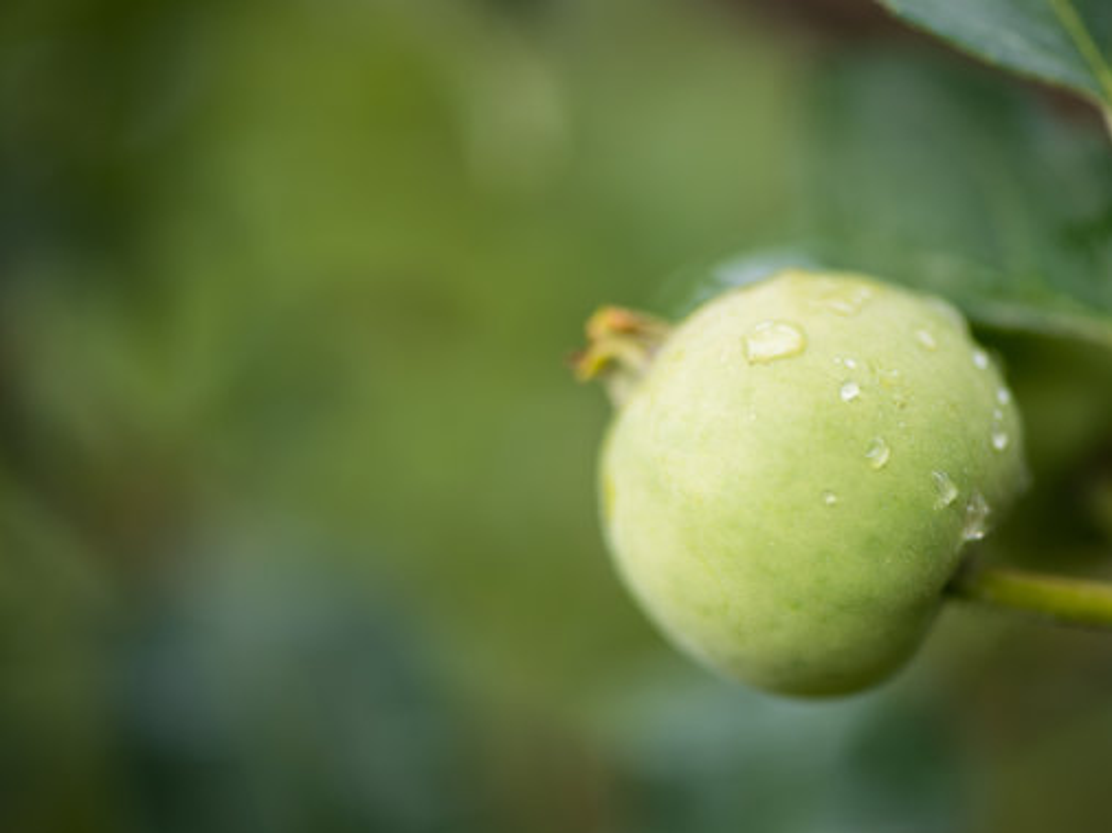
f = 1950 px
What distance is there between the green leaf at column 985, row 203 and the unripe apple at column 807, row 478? 2.1 inches
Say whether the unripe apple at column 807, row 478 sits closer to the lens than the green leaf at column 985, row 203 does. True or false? true
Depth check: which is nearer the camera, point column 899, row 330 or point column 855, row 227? point column 899, row 330
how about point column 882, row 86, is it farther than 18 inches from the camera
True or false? false
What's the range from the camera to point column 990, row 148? 7.5 inches
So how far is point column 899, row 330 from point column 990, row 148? 2.1 inches
